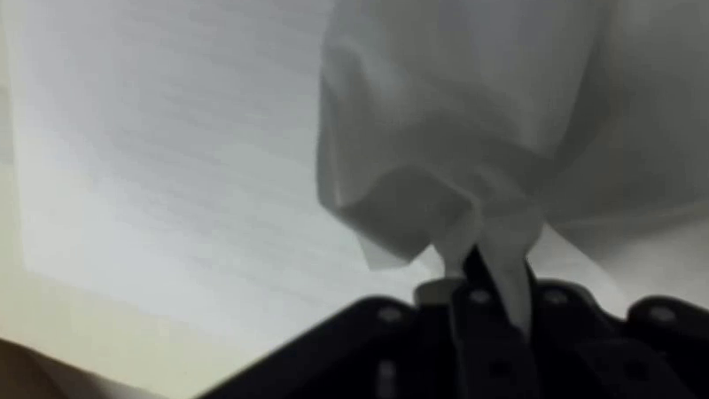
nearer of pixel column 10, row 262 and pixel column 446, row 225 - pixel column 446, row 225
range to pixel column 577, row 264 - 16.1 cm
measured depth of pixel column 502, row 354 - 10.1 cm
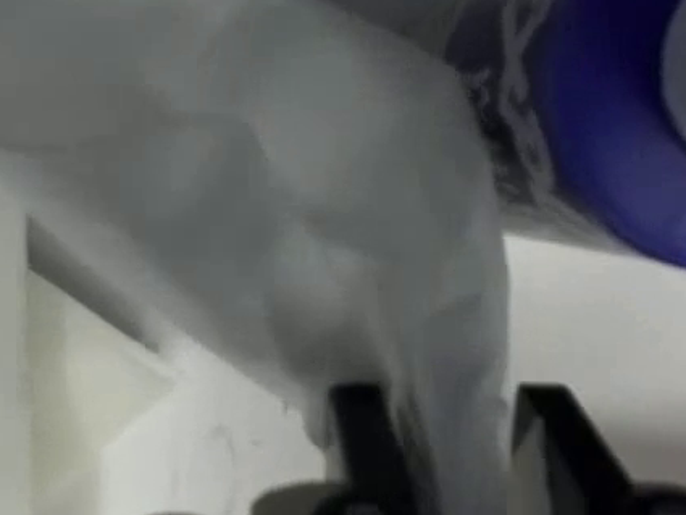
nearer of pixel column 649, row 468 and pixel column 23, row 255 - pixel column 23, row 255
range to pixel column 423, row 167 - 15.7 cm
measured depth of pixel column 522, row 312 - 27.7 cm
